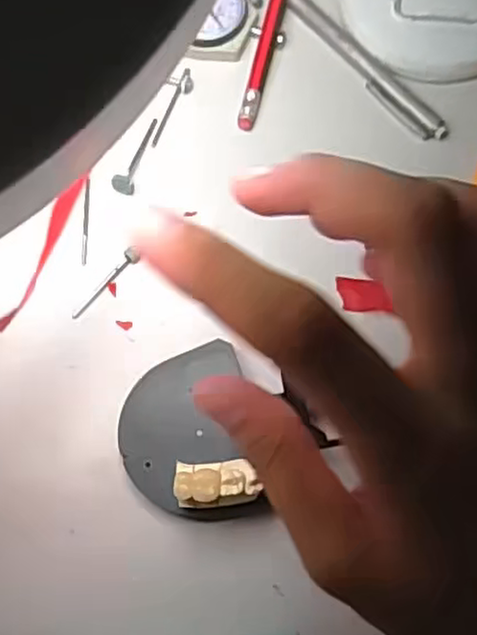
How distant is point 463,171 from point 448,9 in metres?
0.077

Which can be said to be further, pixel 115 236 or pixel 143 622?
pixel 115 236

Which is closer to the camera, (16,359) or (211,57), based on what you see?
(16,359)

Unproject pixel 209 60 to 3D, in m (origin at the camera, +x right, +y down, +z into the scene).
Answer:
(-0.016, -0.123, 0.344)

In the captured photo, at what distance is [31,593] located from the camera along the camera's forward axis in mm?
262

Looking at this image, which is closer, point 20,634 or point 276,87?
point 20,634

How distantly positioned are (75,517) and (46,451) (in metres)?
0.032

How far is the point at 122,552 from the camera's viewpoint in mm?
275

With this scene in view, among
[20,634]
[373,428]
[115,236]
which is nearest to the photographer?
[373,428]

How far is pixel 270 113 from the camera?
339 mm

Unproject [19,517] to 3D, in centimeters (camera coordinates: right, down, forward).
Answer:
(-9.4, 8.7, 26.9)

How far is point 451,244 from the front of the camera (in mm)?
169

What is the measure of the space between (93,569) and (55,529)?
0.024 metres

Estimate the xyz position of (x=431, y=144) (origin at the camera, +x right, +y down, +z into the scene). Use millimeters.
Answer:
(87, -78, 337)

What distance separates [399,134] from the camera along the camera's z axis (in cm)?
33.7

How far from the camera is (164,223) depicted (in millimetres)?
165

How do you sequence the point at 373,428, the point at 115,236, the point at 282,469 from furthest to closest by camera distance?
the point at 115,236 → the point at 282,469 → the point at 373,428

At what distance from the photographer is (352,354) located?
0.509ft

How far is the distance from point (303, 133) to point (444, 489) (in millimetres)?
219

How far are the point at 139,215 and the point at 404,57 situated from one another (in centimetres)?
14.3

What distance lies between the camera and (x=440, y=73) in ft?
1.122

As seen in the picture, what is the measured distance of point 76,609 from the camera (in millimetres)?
264

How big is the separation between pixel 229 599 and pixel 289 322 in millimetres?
173
